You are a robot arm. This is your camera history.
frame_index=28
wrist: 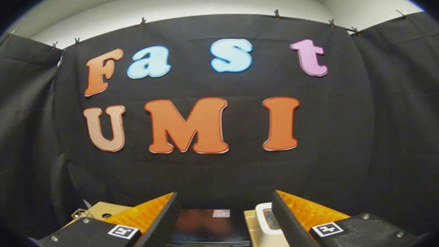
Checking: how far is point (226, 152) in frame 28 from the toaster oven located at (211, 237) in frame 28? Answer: about 46.9 centimeters
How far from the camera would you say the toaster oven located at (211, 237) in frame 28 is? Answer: about 40.6 centimeters
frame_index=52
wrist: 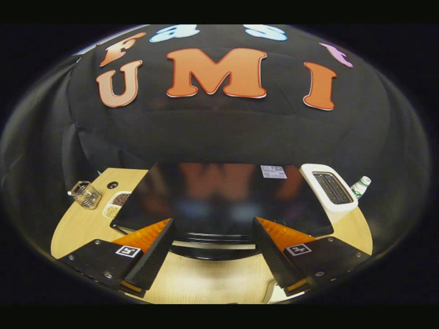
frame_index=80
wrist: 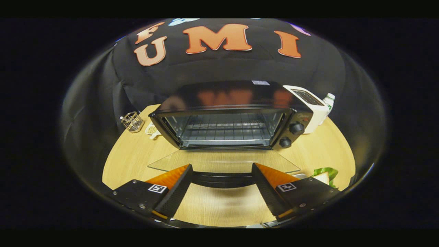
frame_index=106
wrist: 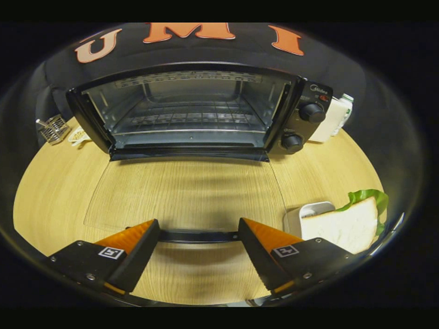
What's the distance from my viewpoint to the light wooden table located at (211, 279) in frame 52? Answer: about 24.1 centimeters
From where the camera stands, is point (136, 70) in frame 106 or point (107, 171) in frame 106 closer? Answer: point (136, 70) in frame 106
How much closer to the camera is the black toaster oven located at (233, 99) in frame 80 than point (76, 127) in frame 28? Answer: 64.9 centimeters
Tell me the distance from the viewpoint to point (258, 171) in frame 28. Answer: about 81.3 centimeters
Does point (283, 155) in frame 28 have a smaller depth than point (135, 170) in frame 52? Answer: no
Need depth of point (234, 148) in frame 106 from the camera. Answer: about 26.2 centimeters
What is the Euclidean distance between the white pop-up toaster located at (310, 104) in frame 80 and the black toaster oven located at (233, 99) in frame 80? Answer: about 26.1 centimeters
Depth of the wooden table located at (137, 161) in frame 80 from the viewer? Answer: about 34.0 centimeters
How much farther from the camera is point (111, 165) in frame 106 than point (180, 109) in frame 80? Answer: 3.6 centimeters
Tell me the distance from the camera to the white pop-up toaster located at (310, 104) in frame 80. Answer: about 26.9 centimeters
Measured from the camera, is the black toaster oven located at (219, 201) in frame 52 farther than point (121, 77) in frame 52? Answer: no
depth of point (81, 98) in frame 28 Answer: about 87.9 centimeters
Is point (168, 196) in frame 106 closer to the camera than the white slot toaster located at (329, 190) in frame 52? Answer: yes
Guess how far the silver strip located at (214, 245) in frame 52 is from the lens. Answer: about 17.3 centimeters
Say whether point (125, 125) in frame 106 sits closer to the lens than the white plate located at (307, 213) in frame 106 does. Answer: no
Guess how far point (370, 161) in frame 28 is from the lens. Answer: about 75.5 centimeters
